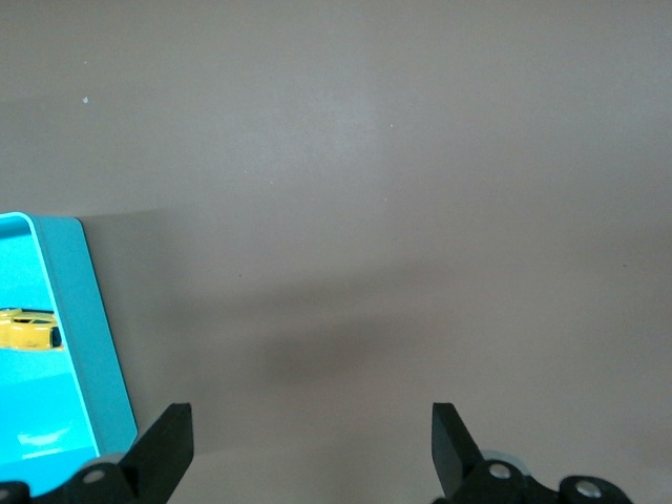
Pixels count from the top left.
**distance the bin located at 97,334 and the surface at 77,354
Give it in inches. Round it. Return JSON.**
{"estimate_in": 2}

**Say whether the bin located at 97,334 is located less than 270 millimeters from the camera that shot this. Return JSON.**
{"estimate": false}

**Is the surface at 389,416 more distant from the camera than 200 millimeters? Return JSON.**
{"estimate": true}

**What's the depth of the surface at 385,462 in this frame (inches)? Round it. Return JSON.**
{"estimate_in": 23}

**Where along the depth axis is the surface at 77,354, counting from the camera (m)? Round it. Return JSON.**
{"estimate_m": 0.44}

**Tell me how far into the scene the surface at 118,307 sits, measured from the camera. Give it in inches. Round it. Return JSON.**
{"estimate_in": 20}

